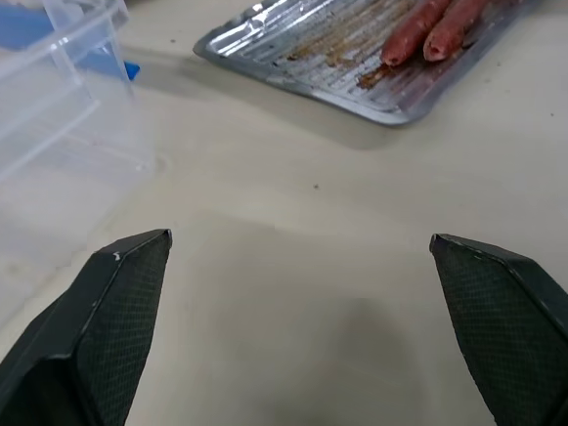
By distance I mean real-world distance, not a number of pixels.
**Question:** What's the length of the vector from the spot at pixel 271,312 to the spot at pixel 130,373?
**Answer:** About 5.0 centimeters, straight-line.

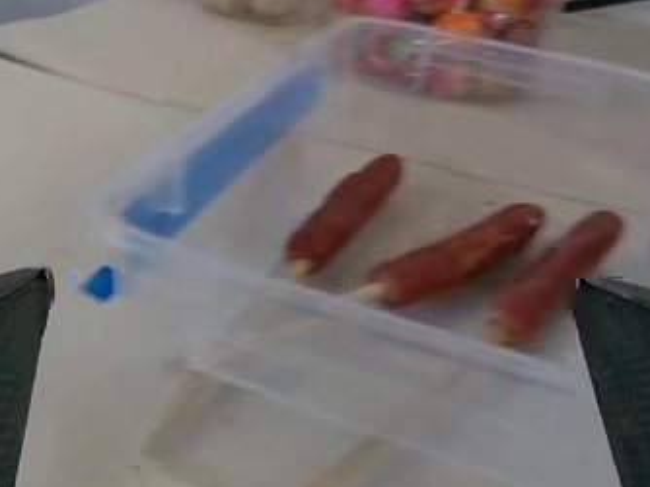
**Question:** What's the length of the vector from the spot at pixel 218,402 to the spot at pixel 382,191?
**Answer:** About 11.3 centimeters, straight-line.

